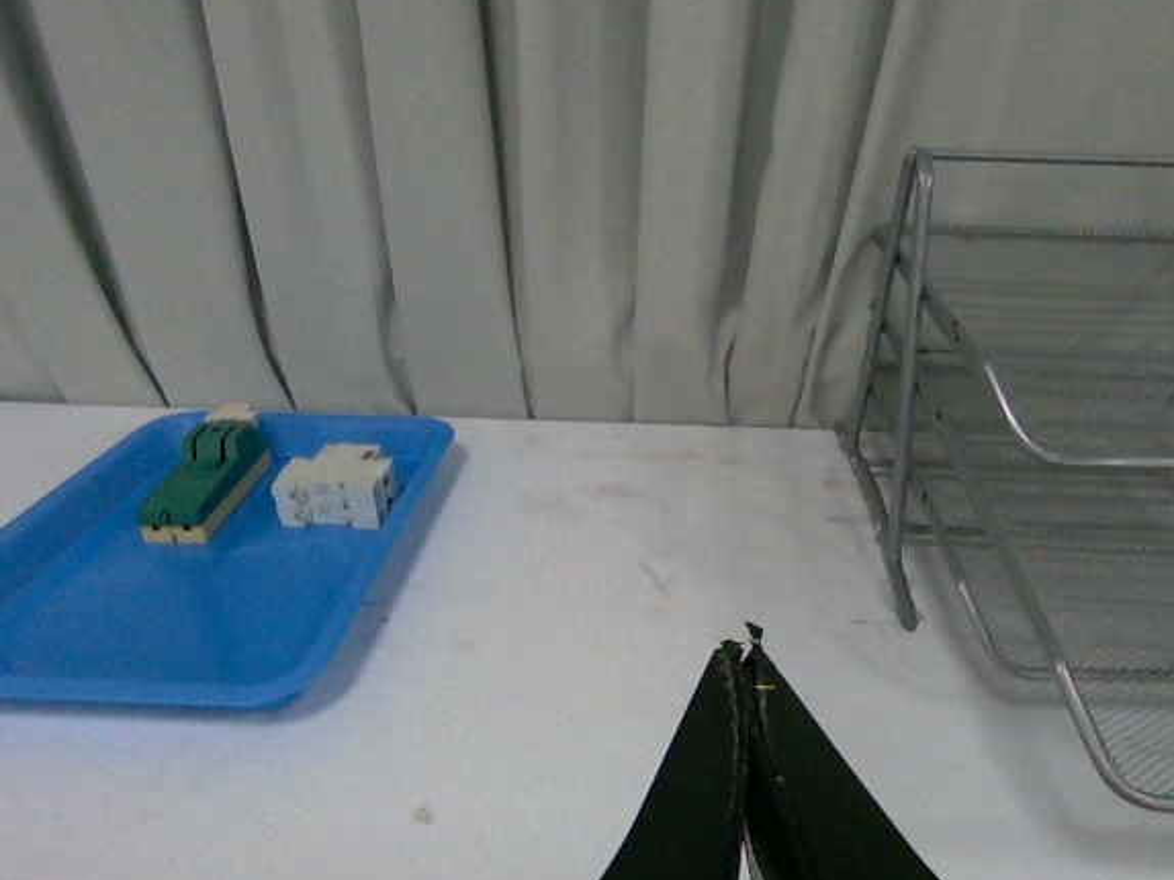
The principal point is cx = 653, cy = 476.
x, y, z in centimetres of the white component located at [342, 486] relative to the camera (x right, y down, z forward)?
(-21.7, 0.7, 56.8)
